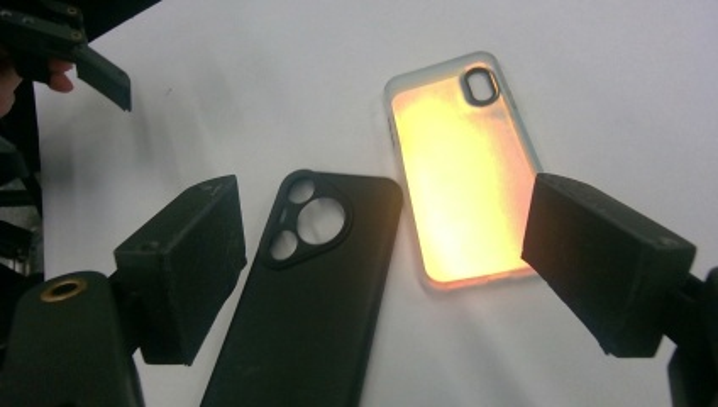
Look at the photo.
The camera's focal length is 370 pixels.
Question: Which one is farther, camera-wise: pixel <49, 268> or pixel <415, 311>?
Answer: pixel <49, 268>

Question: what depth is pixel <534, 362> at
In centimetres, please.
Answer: 16.0 centimeters

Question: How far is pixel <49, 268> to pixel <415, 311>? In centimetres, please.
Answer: 26.3 centimeters

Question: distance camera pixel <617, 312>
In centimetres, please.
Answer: 7.2 centimeters

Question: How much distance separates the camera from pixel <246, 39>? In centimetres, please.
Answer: 32.9 centimeters

